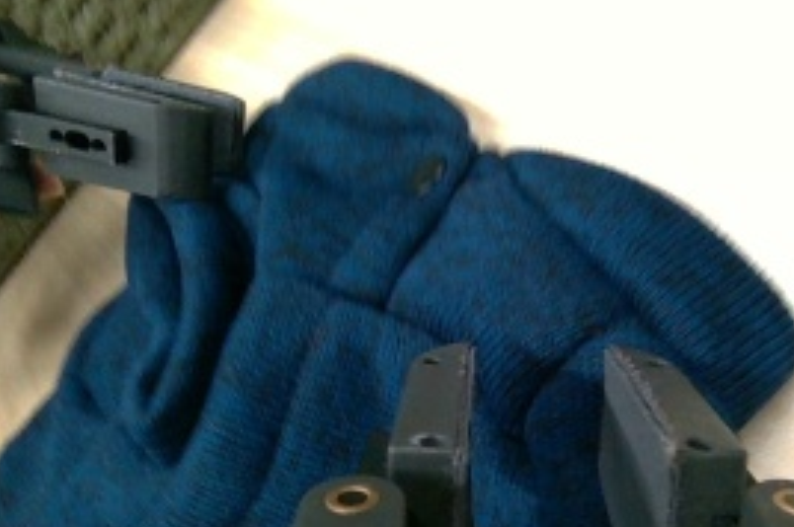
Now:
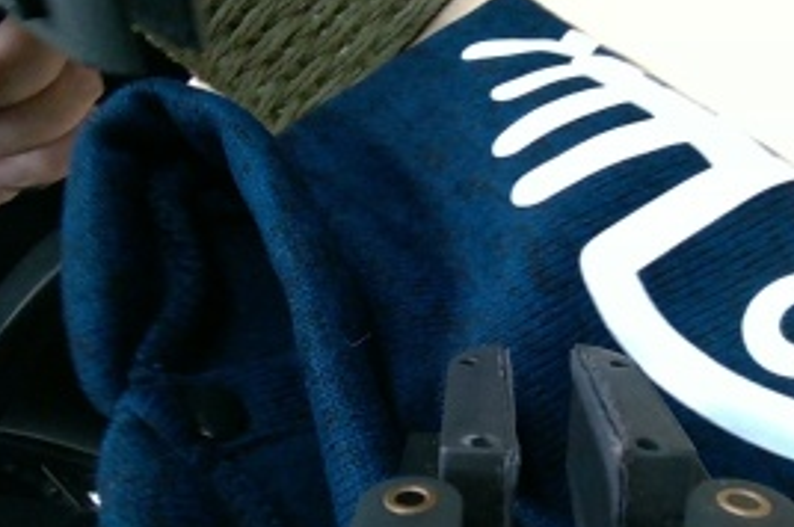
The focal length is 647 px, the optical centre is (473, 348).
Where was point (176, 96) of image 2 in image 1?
moved
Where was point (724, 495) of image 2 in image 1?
on the gripper
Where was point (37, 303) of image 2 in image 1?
out of view
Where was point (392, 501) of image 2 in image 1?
on the gripper
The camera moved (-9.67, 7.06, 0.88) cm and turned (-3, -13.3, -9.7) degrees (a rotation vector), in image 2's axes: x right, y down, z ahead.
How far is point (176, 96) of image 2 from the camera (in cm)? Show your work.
In image 1: it moved, so can't triangulate
Estimated depth: about 16.3 cm
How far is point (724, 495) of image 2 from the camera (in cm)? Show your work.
In image 1: it moves with the camera, so can't triangulate
Estimated depth: about 7.1 cm
